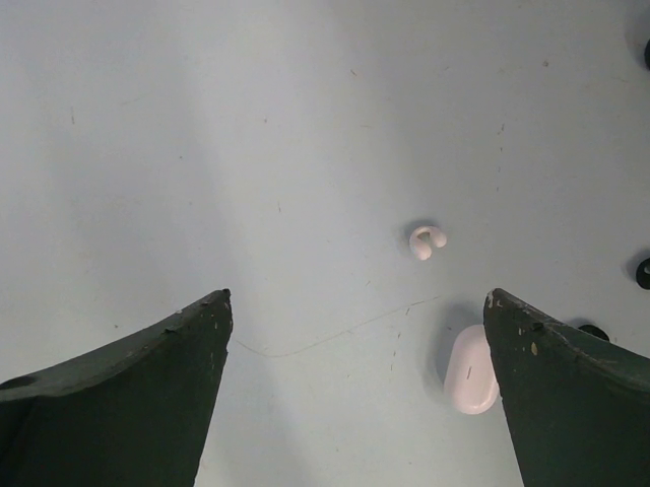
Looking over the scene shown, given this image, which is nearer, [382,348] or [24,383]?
[24,383]

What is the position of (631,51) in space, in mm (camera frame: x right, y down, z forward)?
(230, -145, 308)

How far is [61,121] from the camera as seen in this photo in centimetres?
35.6

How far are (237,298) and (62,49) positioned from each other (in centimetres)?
23.6

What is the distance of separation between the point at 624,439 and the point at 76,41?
1.369ft

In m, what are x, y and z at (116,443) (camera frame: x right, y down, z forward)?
(-0.038, 0.037, 0.083)

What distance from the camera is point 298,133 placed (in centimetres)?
33.7

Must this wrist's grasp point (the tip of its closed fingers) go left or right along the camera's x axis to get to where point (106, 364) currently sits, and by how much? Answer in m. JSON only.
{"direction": "left", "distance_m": 0.053}

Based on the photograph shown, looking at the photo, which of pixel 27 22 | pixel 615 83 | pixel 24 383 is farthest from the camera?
pixel 27 22

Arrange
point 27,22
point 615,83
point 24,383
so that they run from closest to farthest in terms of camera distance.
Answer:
point 24,383
point 615,83
point 27,22

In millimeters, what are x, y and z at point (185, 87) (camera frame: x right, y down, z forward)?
(-107, -120, 345)

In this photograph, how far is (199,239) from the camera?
35.0 cm

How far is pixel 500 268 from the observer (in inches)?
12.84

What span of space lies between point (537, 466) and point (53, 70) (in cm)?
41.0

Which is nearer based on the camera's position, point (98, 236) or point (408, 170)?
point (408, 170)

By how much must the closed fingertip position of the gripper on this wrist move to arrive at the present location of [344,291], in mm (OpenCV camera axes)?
(5, 18, 191)

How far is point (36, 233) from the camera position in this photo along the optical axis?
363 millimetres

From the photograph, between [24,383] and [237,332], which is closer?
[24,383]

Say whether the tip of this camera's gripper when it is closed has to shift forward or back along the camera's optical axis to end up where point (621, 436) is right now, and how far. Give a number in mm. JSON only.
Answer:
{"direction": "back", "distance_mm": 82}

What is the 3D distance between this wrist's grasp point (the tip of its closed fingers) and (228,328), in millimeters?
44

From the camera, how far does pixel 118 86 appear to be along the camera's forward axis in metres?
0.350

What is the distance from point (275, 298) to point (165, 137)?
0.497 feet

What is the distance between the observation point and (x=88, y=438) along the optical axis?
0.075 meters

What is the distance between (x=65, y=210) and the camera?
35.9 centimetres

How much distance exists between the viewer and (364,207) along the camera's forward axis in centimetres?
33.5

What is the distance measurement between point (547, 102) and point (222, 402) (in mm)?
343

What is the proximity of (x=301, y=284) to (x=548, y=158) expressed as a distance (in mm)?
213
